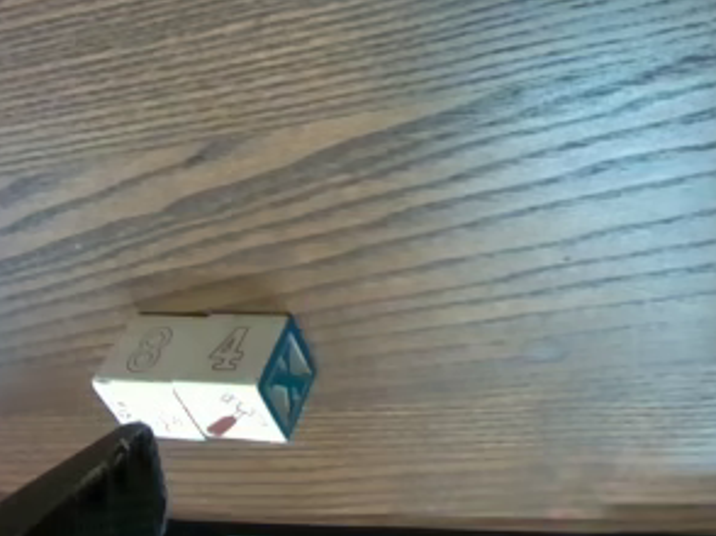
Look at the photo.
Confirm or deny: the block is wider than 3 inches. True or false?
False

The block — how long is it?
2.8 inches

